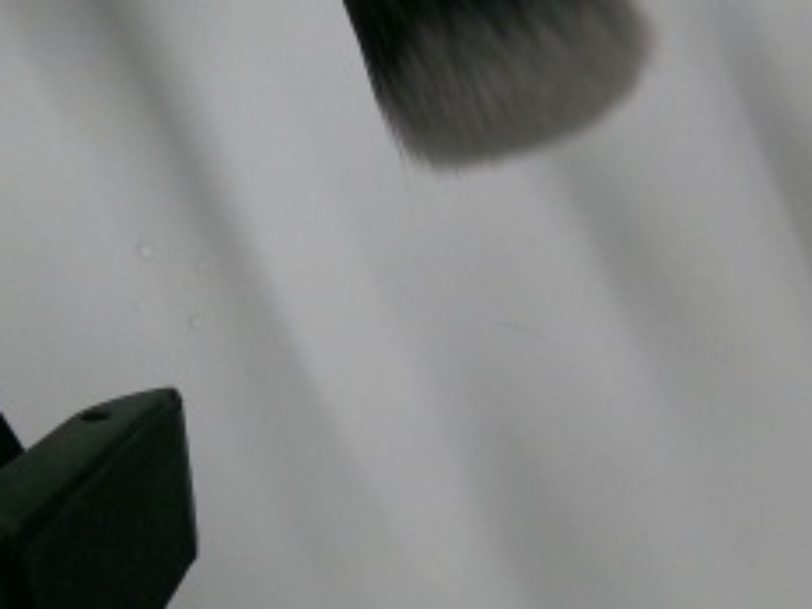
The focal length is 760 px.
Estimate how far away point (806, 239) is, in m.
0.207
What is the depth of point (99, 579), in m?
0.072
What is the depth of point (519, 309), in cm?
20.6
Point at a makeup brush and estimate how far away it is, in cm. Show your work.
Position in the image: (467, 113)
Endpoints: (369, 68), (638, 68)
Size in the image = 638 - 369 = 269 px
Real size ~ 7.0 cm
Depth = focal length * real size / size in the image = 760 * 7.0 / 269 = 19.8 cm
